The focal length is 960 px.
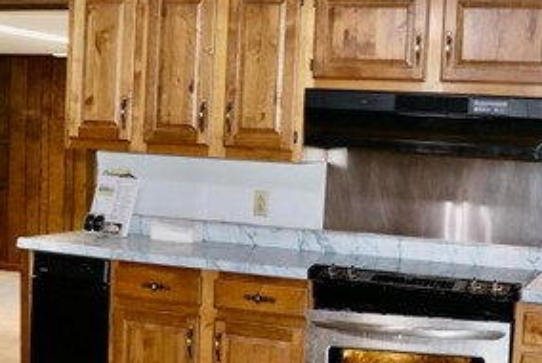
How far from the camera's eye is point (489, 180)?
13.3ft

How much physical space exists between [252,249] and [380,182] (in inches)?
25.0

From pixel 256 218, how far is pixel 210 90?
0.66m

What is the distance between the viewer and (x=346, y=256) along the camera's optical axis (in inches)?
164

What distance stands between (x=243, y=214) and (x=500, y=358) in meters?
1.50

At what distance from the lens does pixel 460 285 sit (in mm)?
3461

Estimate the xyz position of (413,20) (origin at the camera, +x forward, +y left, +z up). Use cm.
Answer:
(379, -56, 63)

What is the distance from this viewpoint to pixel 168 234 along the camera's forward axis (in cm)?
440

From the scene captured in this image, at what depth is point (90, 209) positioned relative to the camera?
4679 mm

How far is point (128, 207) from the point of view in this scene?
450cm

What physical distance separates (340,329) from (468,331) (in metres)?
0.49

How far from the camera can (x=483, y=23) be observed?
370 cm

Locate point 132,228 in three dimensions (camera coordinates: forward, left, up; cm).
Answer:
(466, 66, -23)

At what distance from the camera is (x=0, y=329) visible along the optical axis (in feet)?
22.4

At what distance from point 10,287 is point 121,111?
4.90 m

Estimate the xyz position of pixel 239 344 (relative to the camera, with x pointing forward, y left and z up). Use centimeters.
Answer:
(381, 13, -65)

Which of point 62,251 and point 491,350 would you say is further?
point 62,251

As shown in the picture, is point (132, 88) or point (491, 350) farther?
point (132, 88)

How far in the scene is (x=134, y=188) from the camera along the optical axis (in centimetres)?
453

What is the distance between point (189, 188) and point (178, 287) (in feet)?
2.54
